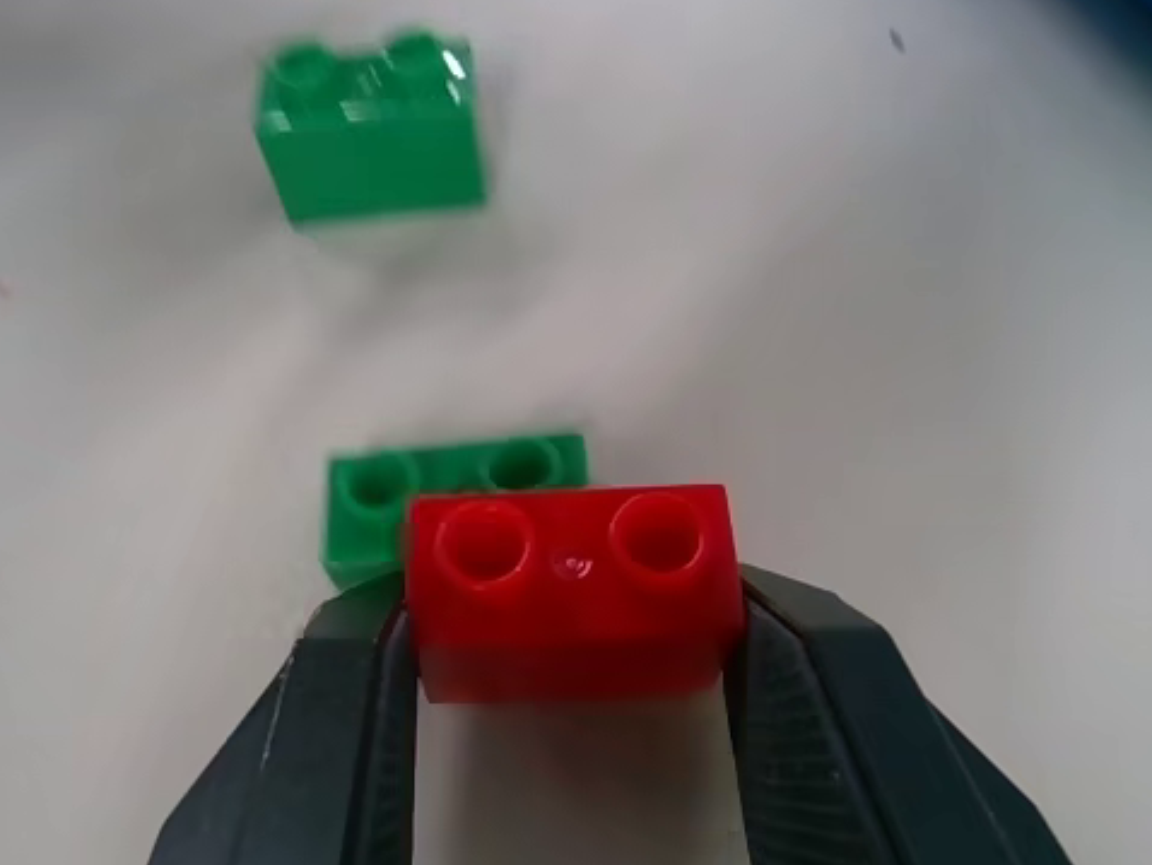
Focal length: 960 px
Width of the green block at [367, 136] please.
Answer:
approximately 3.1 cm
